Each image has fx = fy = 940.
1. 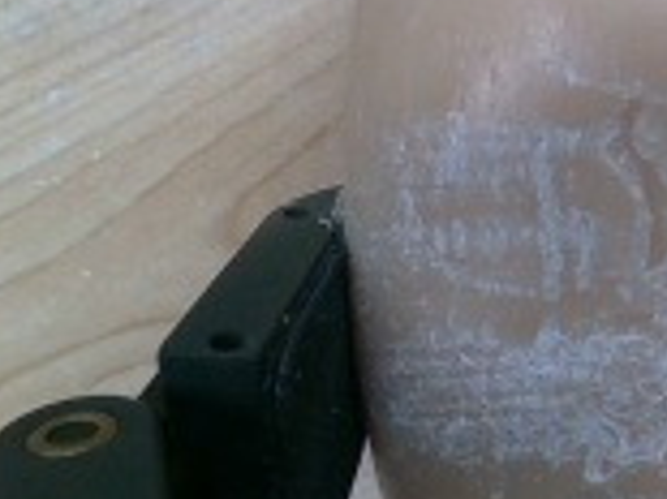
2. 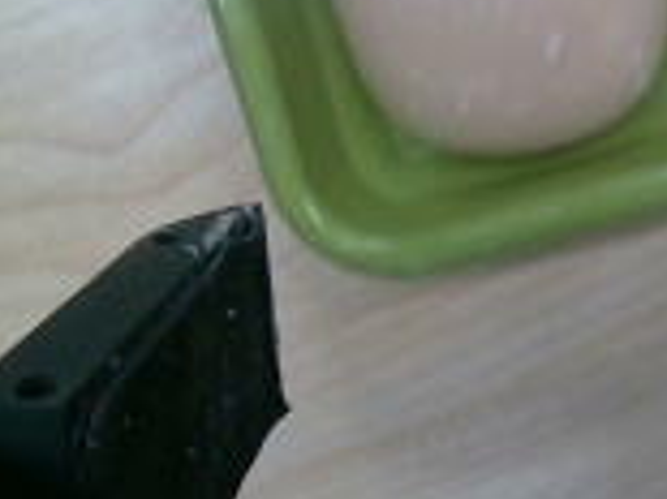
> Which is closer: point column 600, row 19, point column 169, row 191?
point column 600, row 19
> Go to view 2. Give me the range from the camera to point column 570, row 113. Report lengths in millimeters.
145
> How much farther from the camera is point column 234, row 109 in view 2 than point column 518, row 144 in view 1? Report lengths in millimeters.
123
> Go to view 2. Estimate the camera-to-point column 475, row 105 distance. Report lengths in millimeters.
148
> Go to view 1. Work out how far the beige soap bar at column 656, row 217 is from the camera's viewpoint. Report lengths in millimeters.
67
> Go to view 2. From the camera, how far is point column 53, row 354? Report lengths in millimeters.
78
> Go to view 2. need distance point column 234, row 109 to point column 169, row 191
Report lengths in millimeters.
21
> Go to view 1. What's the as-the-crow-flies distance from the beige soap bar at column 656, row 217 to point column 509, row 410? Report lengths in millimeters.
20
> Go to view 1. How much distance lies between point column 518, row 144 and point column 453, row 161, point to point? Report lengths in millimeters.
5
